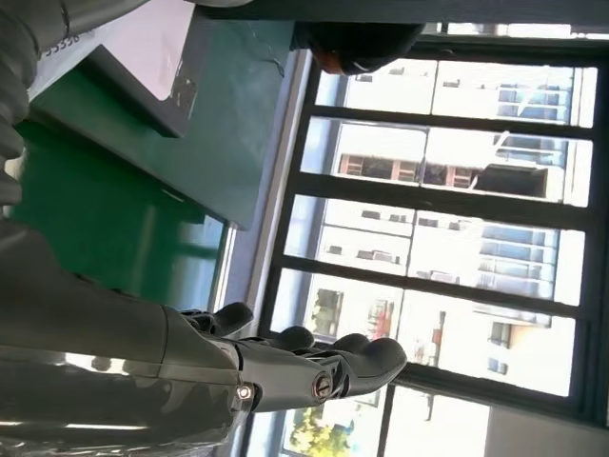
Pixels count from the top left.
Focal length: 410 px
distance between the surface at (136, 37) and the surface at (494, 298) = 309 cm
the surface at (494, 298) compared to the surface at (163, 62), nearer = The surface at (163, 62)
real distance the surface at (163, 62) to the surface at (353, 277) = 295 cm
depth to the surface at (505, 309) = 292 cm
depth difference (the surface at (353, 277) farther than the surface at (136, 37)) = 289 cm
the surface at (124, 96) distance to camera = 35 cm
